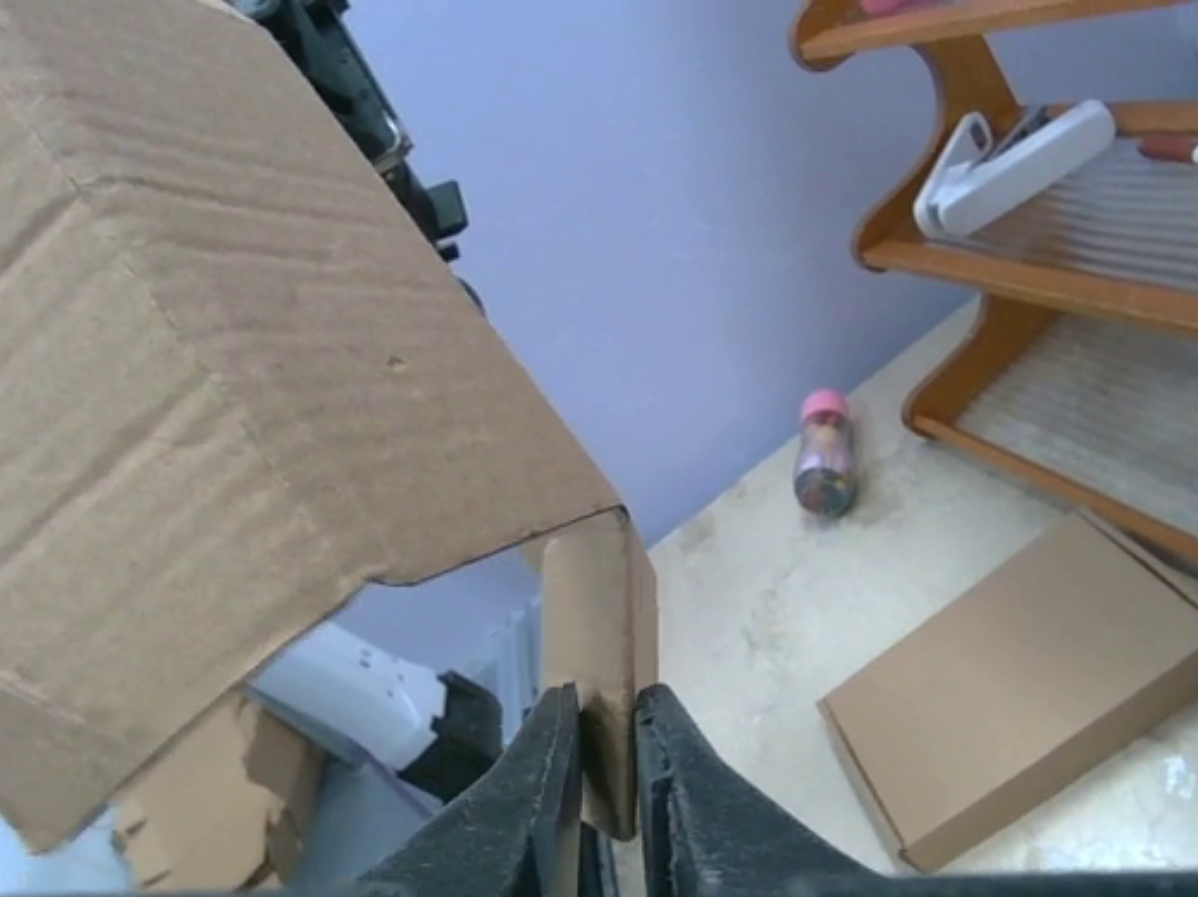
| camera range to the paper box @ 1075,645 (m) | 0.507 |
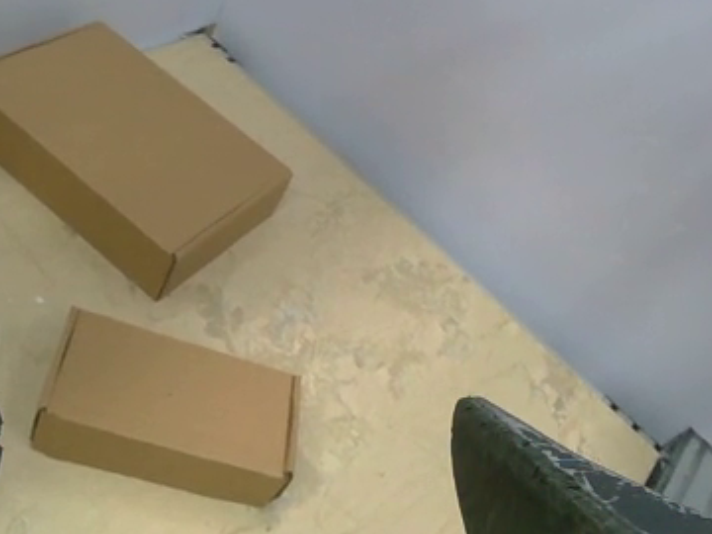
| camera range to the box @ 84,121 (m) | 0.687 |
